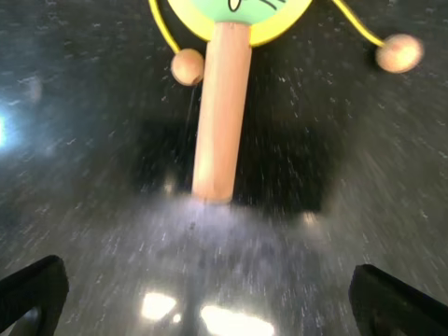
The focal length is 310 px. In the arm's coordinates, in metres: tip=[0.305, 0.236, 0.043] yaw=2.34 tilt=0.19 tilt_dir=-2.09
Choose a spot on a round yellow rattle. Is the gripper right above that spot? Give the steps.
Round yellow rattle: pixel (237, 24)
Going straight down, the gripper lands at: (217, 222)
Offset right in the image ≈ 0.004 m
Offset up in the image ≈ 0.074 m
Image right, in the arm's axes = (cos(yaw), sin(yaw)) = (cos(2.34), sin(2.34)) = (-0.696, 0.718)
Image up, in the arm's axes = (-sin(yaw), cos(yaw)) = (-0.718, -0.696)
Move = offset right * image right + offset up * image up = 0.004 * (-0.696, 0.718) + 0.074 * (-0.718, -0.696) = (-0.056, -0.049) m
Goal = tip + move = (0.305, 0.236) + (-0.056, -0.049) = (0.249, 0.187) m
Length of the move = sqrt((-0.056)^2 + (-0.049)^2) = 0.074 m
Lined up (within 0.02 m)? 0.074 >= 0.02, so no
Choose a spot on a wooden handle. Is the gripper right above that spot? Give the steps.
Wooden handle: pixel (229, 49)
Going straight down, the gripper lands at: (217, 222)
Offset right in the image ≈ 0.002 m
Offset up in the image ≈ 0.067 m
Image right, in the arm's axes = (cos(yaw), sin(yaw)) = (cos(2.34), sin(2.34)) = (-0.696, 0.718)
Image up, in the arm's axes = (-sin(yaw), cos(yaw)) = (-0.718, -0.696)
Move = offset right * image right + offset up * image up = 0.002 * (-0.696, 0.718) + 0.067 * (-0.718, -0.696) = (-0.049, -0.045) m
Goal = tip + move = (0.305, 0.236) + (-0.049, -0.045) = (0.256, 0.191) m
Length of the move = sqrt((-0.049)^2 + (-0.045)^2) = 0.067 m
Lined up (within 0.02 m)? 0.067 >= 0.02, so no
